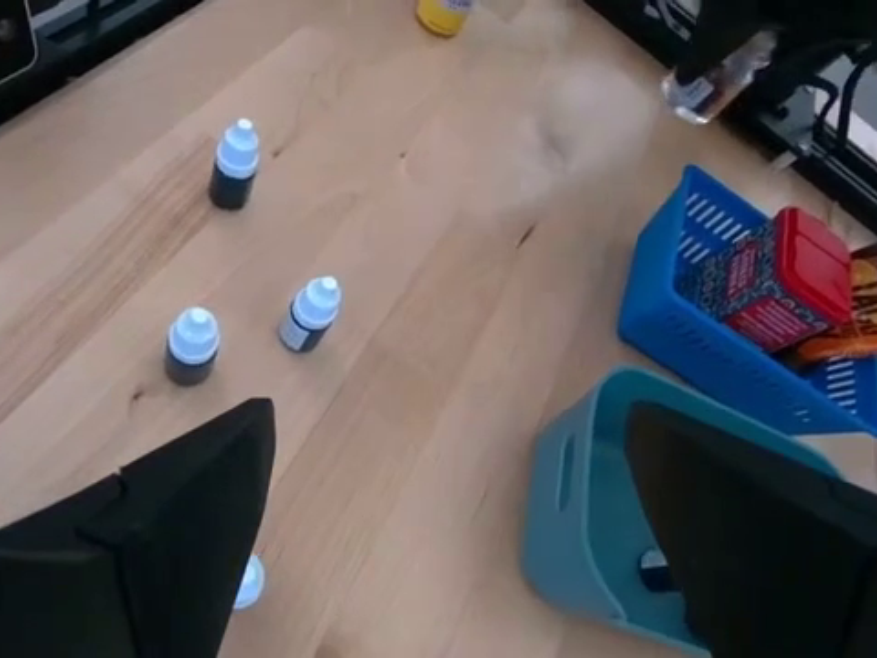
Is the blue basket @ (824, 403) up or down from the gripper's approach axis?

Down.

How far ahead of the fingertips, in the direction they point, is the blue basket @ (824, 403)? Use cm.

Around 17.3 cm.

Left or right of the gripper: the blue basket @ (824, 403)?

Right.

